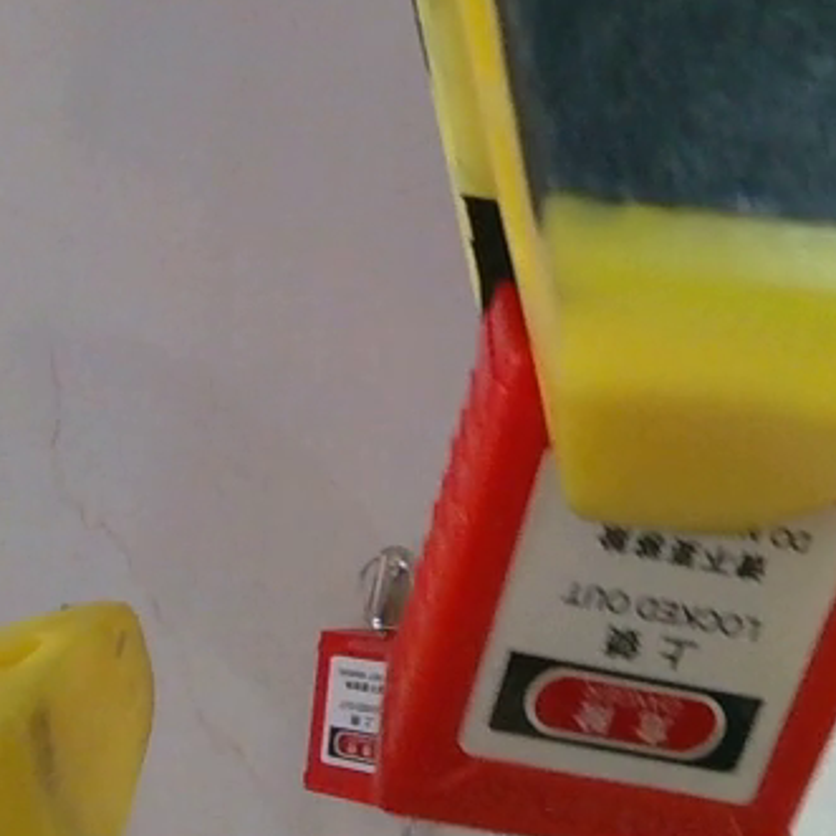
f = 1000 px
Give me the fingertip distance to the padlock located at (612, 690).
1.2 cm
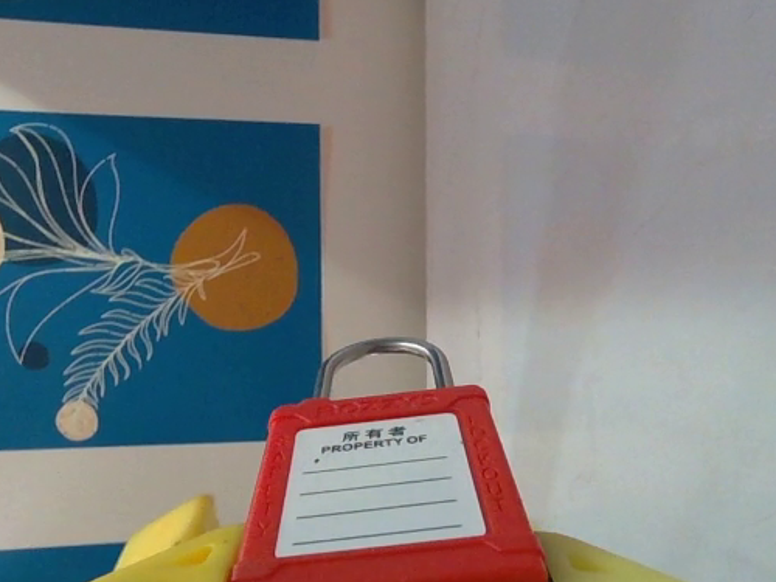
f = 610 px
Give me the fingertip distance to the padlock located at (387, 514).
1.8 cm
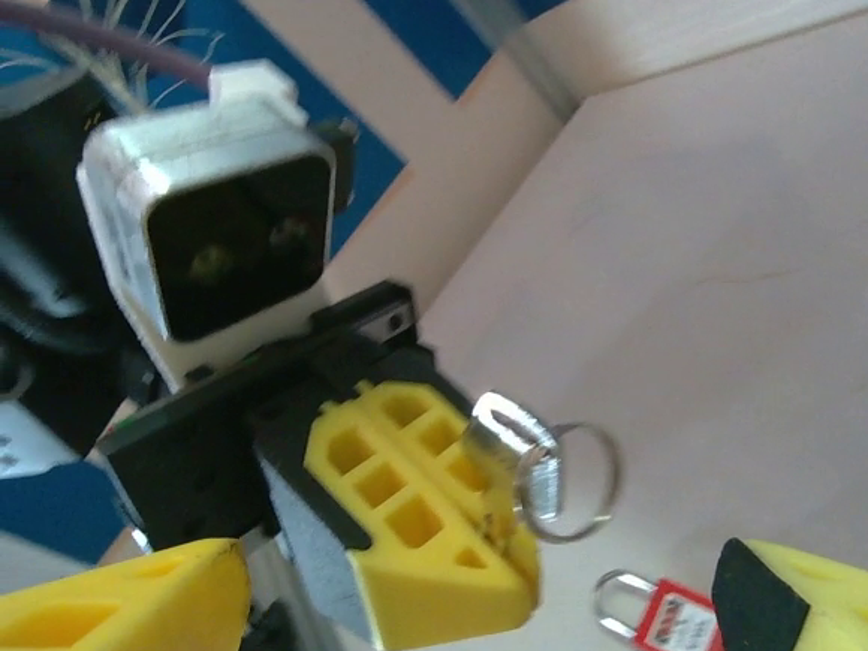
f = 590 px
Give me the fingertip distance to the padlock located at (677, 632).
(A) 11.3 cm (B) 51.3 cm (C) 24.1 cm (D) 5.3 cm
(C)
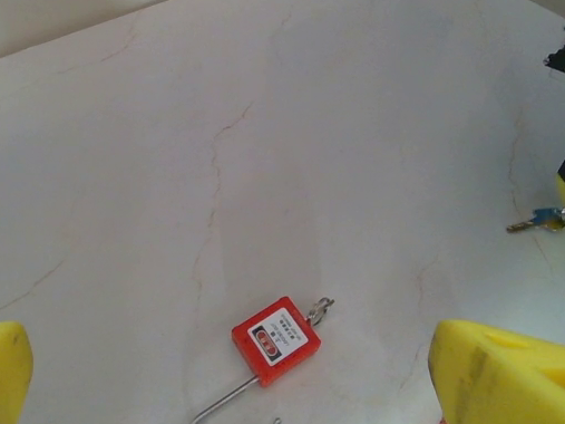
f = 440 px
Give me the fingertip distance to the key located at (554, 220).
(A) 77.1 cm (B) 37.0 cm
(B)
